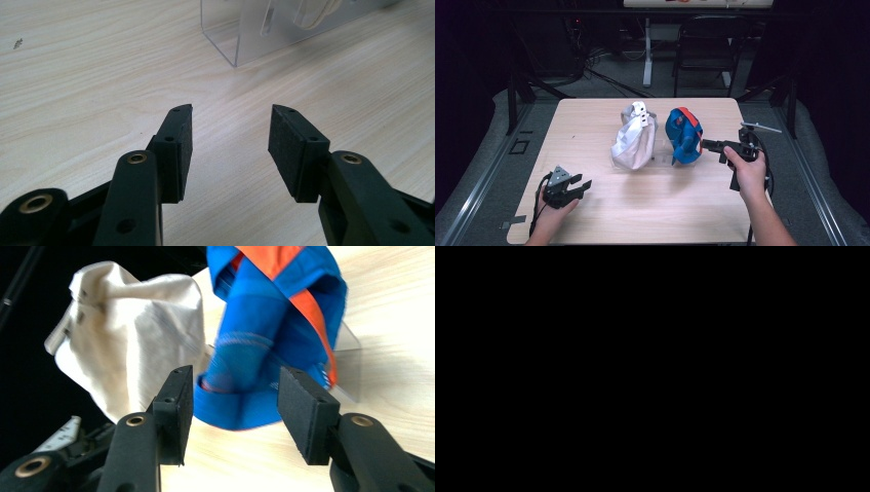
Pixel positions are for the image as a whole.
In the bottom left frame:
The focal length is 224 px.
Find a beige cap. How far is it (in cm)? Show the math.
Pixel: (128, 333)
Edge pixels: (61, 369), (199, 290)
Apparent span = sqrt((199 - 61)^2 + (369 - 290)^2) = 159 px
True span: about 17.0 cm
Distance = focal length * true span / apparent span = 224 * 17.0 / 159 = 23.9 cm
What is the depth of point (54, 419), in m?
1.088
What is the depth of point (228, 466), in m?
0.326
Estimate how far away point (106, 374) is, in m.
0.237
